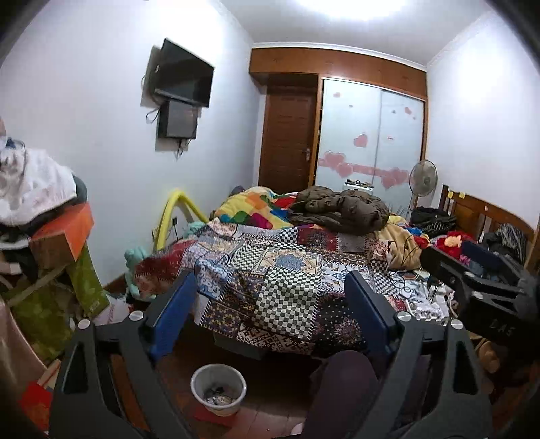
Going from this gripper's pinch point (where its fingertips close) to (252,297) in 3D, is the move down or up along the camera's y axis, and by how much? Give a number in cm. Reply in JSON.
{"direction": "down", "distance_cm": 21.8}

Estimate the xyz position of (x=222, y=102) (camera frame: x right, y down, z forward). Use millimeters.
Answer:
(-513, -1255, 1963)

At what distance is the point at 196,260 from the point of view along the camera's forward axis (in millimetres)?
670

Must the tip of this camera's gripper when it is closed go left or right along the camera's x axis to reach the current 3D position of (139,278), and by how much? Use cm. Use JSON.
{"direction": "left", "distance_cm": 51.0}

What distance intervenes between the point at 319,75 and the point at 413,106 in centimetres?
139.3

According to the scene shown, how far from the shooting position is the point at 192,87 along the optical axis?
1.311 m

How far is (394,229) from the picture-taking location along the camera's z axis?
1048 mm

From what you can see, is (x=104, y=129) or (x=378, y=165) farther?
(x=378, y=165)

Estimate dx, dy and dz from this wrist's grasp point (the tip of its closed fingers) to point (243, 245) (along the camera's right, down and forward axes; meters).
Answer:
(-0.113, 0.080, 0.750)

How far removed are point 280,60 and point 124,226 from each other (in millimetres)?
2691

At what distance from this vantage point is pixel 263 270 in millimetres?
737

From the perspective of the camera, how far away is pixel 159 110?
3.791ft

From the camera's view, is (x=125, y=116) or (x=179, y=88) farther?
(x=179, y=88)

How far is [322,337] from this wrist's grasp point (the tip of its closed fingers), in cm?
56.8

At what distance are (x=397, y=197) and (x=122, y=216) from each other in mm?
3058

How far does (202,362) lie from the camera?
752mm

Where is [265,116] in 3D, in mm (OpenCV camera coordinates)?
(-79, -1676, 3131)

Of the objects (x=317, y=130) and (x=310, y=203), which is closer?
(x=310, y=203)

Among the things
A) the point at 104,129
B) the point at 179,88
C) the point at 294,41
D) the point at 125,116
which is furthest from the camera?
the point at 294,41

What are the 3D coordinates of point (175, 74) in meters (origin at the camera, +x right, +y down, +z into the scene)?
(-0.663, -1.013, 1.083)

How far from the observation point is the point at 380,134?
229.9 centimetres

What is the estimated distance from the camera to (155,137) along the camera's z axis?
1.205m

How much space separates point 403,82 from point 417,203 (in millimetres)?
1693

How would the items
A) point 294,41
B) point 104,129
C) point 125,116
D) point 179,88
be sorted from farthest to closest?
point 294,41 → point 179,88 → point 125,116 → point 104,129

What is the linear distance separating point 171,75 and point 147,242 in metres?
1.217

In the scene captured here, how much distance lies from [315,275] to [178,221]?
1382 mm

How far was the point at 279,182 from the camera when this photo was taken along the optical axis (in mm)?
3457
